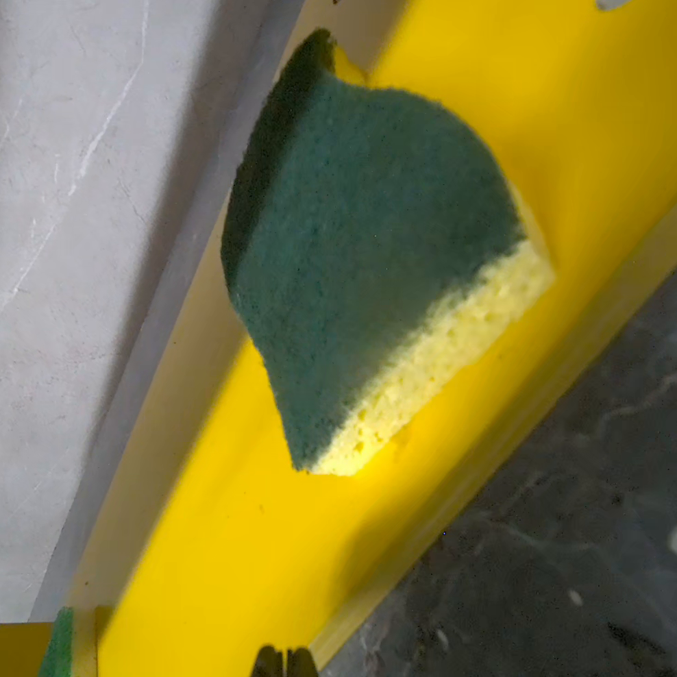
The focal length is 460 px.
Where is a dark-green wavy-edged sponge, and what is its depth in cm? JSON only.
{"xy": [381, 251], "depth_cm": 9.4}
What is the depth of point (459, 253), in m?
0.08
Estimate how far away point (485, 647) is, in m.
0.09
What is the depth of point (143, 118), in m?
0.33
